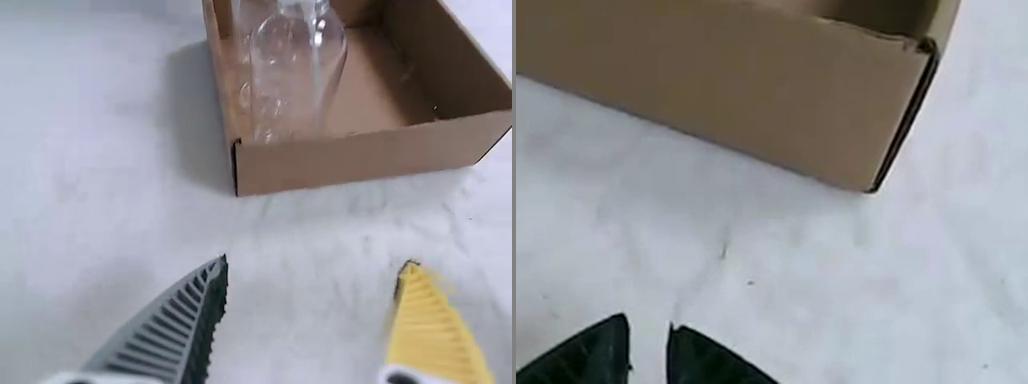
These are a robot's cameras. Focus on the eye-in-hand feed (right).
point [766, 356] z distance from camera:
8 in
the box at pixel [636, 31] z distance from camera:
9 in
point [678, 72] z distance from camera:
9 in
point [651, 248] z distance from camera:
9 in
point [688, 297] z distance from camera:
9 in
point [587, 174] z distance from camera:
9 in
